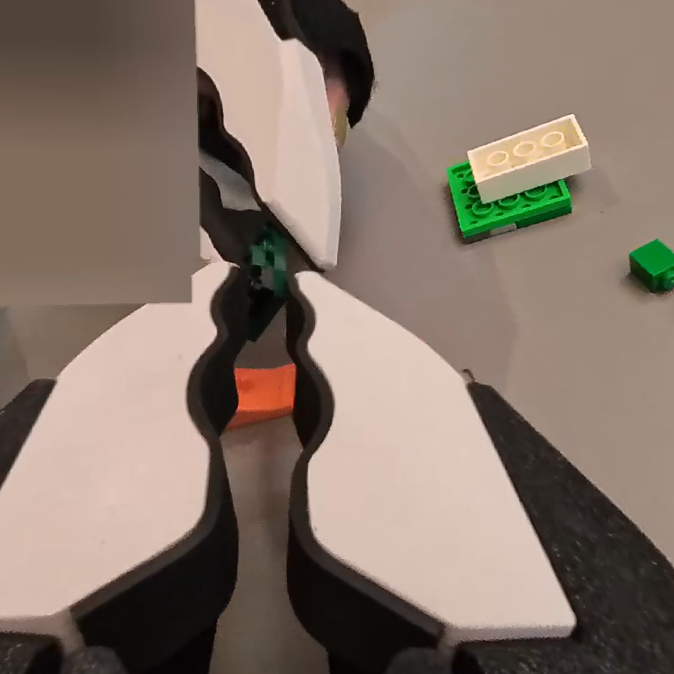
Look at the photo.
**How far back from the lens is the surface at 592,628?**
The surface at 592,628 sits about 6.7cm away.

**Which one is less deep in the scene, the surface at 273,589 or the surface at 495,159?**
The surface at 273,589 is closer to the camera.

**Give the depth of the surface at 564,331 relative to the camera.**
17.8cm or so.

**What's the depth of the surface at 267,61 in this frame?**
Roughly 15.2cm.

**Distance of the surface at 592,628 relative to the surface at 564,331?**
I get 12.0cm.

**Give me the direct distance from the surface at 495,159 to the surface at 267,61.**
~8.4cm

**What depth does the camera see the surface at 665,482 at?**
Depth: 14.9cm.

